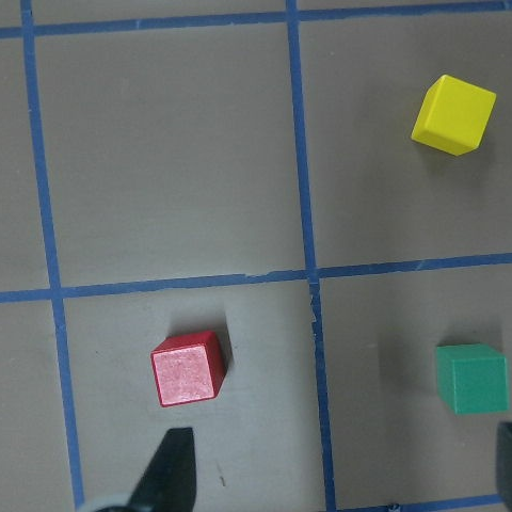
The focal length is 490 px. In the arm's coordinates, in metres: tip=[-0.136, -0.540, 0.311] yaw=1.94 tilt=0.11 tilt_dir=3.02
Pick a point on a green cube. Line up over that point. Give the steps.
Green cube: at (473, 370)
Where the gripper would land: (302, 313)
Gap right in the image ≈ 0.145 m
Gap up in the image ≈ -0.047 m
Image right, in the arm's axes = (cos(yaw), sin(yaw)) = (cos(1.94), sin(1.94)) = (-0.361, 0.933)
Image up, in the arm's axes = (-sin(yaw), cos(yaw)) = (-0.933, -0.361)
Move = gap right × image right + gap up × image up = 0.145 × (-0.361, 0.933) + (-0.047) × (-0.933, -0.361) = (-0.008, 0.152) m
Goal = tip + move = (-0.136, -0.540) + (-0.008, 0.152) = (-0.144, -0.388) m
Distance to move = √((-0.008)² + 0.152²) = 0.152 m
Lined up to begin with (within 0.02 m)? 0.152 ≥ 0.02, so no
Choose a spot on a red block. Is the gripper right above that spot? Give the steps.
Red block: at (188, 365)
Where the gripper would land: (302, 313)
Gap right in the image ≈ -0.100 m
Gap up in the image ≈ -0.034 m
Image right, in the arm's axes = (cos(yaw), sin(yaw)) = (cos(1.94), sin(1.94)) = (-0.361, 0.933)
Image up, in the arm's axes = (-sin(yaw), cos(yaw)) = (-0.933, -0.361)
Move = gap right × image right + gap up × image up = -0.100 × (-0.361, 0.933) + (-0.034) × (-0.933, -0.361) = (0.068, -0.081) m
Goal = tip + move = (-0.136, -0.540) + (0.068, -0.081) = (-0.068, -0.621) m
Distance to move = √(0.068² + (-0.081)²) = 0.106 m
Lined up (within 0.02 m)? 0.106 ≥ 0.02, so no
